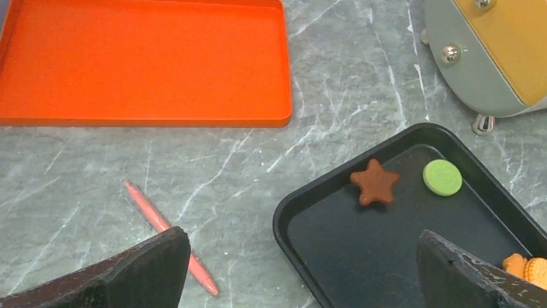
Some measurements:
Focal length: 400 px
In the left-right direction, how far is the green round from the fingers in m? Just about 0.143m right.
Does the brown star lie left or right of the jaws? Right.
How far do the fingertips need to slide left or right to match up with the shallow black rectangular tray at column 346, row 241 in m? It comes to 0.034m right.
